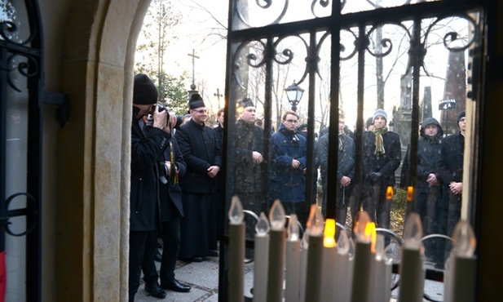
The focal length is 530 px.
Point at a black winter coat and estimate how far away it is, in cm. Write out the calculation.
Location: (145, 175)
Opposite edges: (141, 230), (152, 129)
Size in the image = sqrt((152 - 141)^2 + (230 - 129)^2) = 102 px
Real size: about 84.0 cm
Depth = focal length * real size / size in the image = 530 * 84.0 / 102 = 436.5 cm
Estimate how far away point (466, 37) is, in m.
2.79
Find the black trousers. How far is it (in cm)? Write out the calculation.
Location: (166, 252)
Opposite edges: (152, 282), (174, 219)
Size in the image = sqrt((174 - 152)^2 + (282 - 219)^2) = 67 px
Real size: about 60.9 cm
Depth = focal length * real size / size in the image = 530 * 60.9 / 67 = 481.7 cm
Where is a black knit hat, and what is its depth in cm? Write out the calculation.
Location: (144, 91)
Opposite edges: (138, 73), (148, 104)
Size in the image = sqrt((148 - 138)^2 + (104 - 73)^2) = 33 px
Real size: about 26.1 cm
Depth = focal length * real size / size in the image = 530 * 26.1 / 33 = 419.2 cm
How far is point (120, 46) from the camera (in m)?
3.27
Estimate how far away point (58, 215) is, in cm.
320.7
